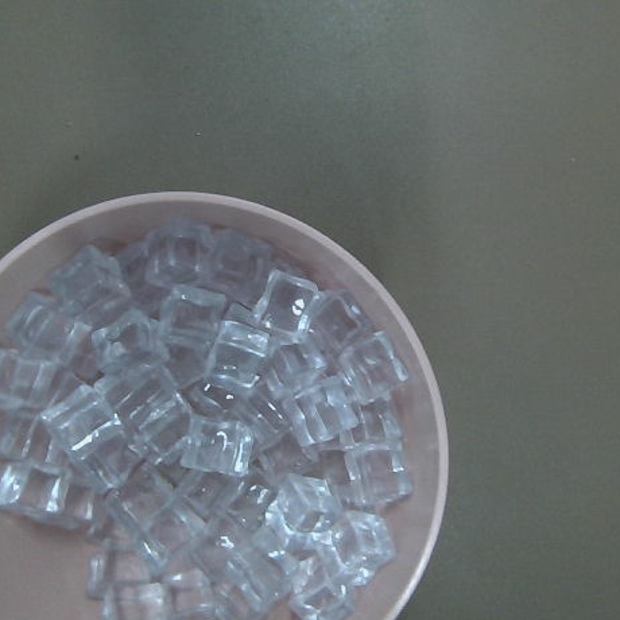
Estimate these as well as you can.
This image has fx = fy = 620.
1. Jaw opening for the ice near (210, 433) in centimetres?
3.1 centimetres
